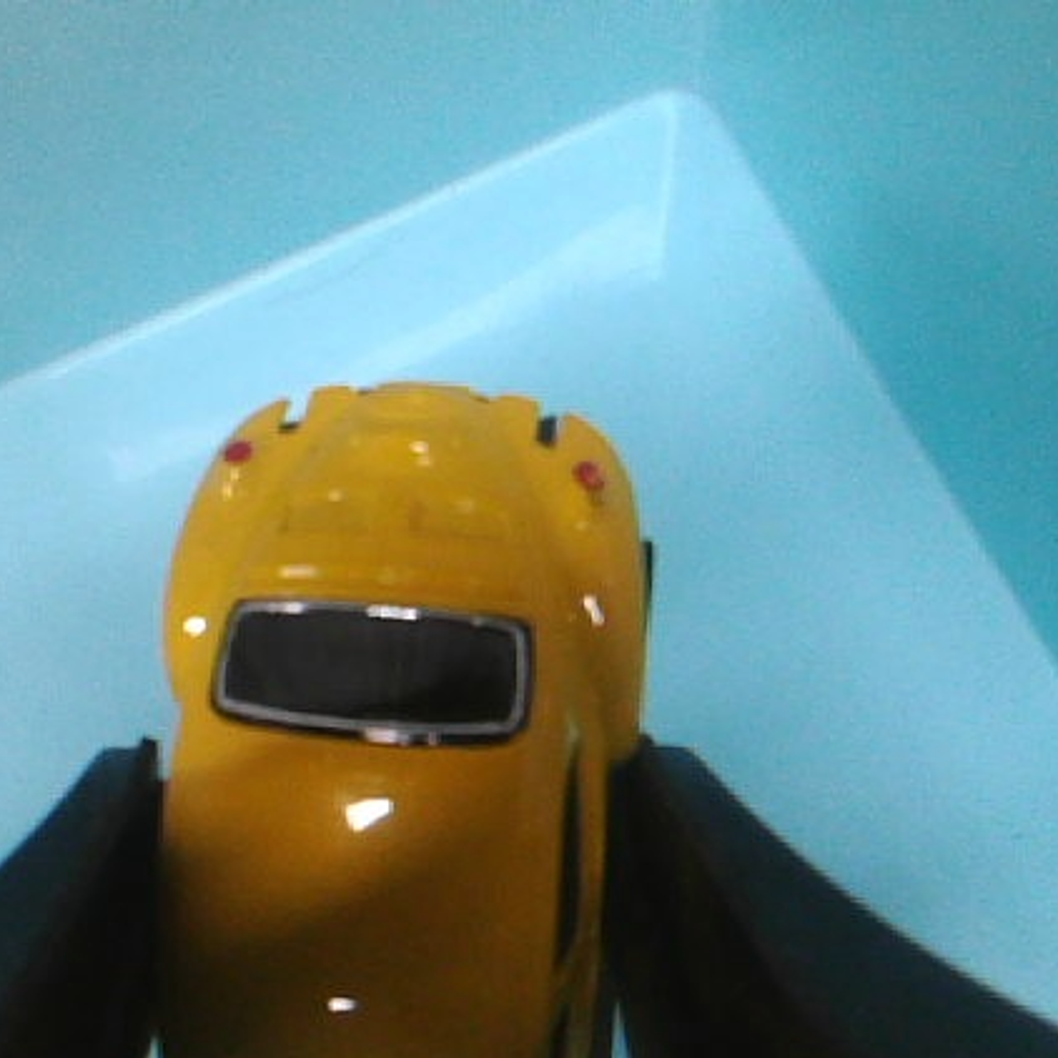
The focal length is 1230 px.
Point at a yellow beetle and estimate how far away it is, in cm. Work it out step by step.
Position in the image: (407, 595)
Edge pixels: (169, 791), (605, 797)
Size in pixels = √((605 − 169)² + (797 − 791)²) = 436 px
Physical size ≈ 3.9 cm
Distance = focal length × physical size / size in pixels = 1230 × 3.9 / 436 = 11.0 cm
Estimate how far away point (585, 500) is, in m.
0.122
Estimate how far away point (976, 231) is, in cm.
18.0
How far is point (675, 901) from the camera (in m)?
0.099
